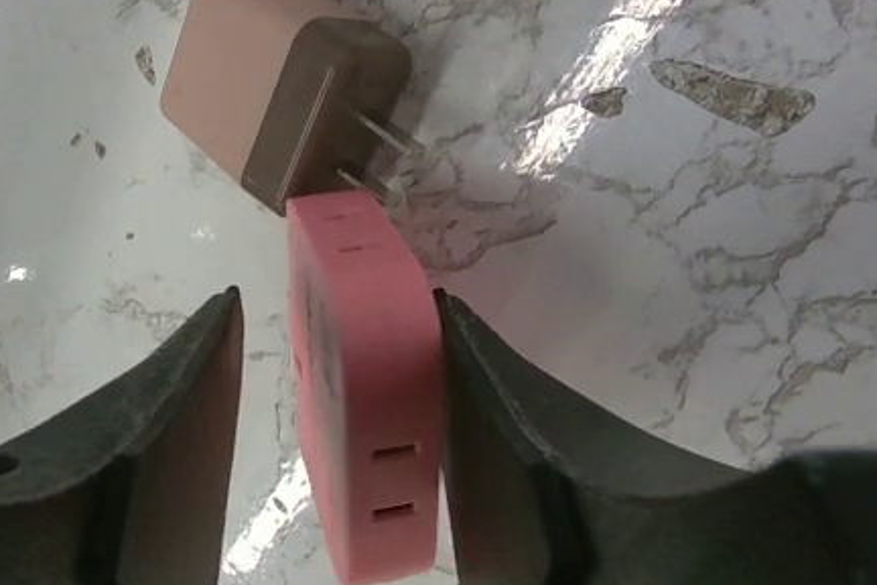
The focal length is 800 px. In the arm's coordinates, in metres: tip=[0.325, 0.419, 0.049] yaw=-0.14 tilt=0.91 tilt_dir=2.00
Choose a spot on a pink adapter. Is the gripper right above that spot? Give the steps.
Pink adapter: at (364, 321)
Spot straight below the gripper: (335, 313)
Offset right in the picture ≈ 0.018 m
Offset up in the picture ≈ 0.006 m
Picture right, in the arm's axes = (cos(yaw), sin(yaw)) = (cos(-0.14), sin(-0.14)) = (0.990, -0.140)
Picture up, in the arm's axes = (-sin(yaw), cos(yaw)) = (0.140, 0.990)
Move = offset right · picture right + offset up · picture up = 0.018 · (0.990, -0.140) + 0.006 · (0.140, 0.990) = (0.019, 0.003) m
Target = tip + move = (0.325, 0.419) + (0.019, 0.003) = (0.344, 0.422) m
Length of the move = √(0.019² + 0.003²) = 0.019 m
Lined up (within 0.02 m)? 0.019 < 0.02, so yes
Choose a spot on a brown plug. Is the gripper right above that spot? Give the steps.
Brown plug: at (283, 84)
Spot straight below the gripper: (335, 313)
Offset right in the picture ≈ -0.017 m
Offset up in the picture ≈ 0.042 m
Picture right, in the arm's axes = (cos(yaw), sin(yaw)) = (cos(-0.14), sin(-0.14)) = (0.990, -0.140)
Picture up, in the arm's axes = (-sin(yaw), cos(yaw)) = (0.140, 0.990)
Move = offset right · picture right + offset up · picture up = -0.017 · (0.990, -0.140) + 0.042 · (0.140, 0.990) = (-0.011, 0.044) m
Target = tip + move = (0.325, 0.419) + (-0.011, 0.044) = (0.314, 0.463) m
Length of the move = √((-0.011)² + 0.044²) = 0.045 m
Lined up (within 0.02 m)? 0.045 ≥ 0.02, so no
